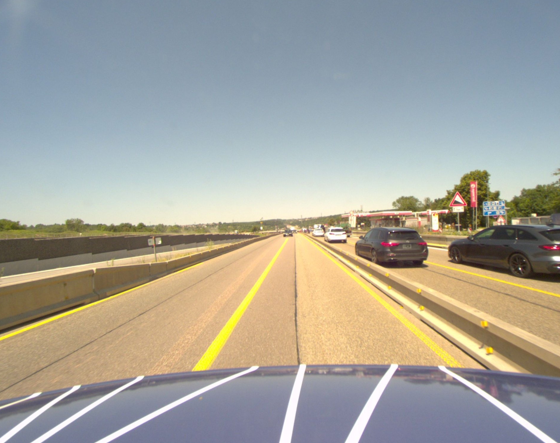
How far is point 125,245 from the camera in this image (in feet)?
204

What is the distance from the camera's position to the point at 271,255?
54.1 ft

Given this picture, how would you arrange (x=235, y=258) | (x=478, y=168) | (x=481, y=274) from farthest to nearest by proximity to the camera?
(x=478, y=168), (x=235, y=258), (x=481, y=274)

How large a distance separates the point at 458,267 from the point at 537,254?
11.1 feet

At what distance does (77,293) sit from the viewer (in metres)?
6.68

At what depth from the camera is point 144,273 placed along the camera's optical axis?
9322 millimetres

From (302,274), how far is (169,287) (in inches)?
170

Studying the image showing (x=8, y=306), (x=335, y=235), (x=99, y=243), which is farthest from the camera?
(x=99, y=243)

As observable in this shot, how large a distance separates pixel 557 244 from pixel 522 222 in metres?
76.9

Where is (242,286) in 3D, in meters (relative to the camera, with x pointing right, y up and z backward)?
(-1.04, -1.91, -8.06)

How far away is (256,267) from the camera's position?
11902 millimetres

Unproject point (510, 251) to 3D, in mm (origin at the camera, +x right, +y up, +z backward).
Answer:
(6549, -837, -7066)

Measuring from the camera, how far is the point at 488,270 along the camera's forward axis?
8.47 metres

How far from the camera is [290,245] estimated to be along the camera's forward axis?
25158mm

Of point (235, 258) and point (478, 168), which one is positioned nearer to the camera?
point (235, 258)

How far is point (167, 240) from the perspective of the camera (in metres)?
80.6

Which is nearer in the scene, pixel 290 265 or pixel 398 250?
pixel 398 250

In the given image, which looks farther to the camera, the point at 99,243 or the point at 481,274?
the point at 99,243

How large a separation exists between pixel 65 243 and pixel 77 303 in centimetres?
5057

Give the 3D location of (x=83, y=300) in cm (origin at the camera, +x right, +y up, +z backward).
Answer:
(-460, -188, -683)

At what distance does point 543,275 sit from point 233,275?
29.8 ft

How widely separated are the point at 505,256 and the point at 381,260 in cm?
346

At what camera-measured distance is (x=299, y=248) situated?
2104 cm
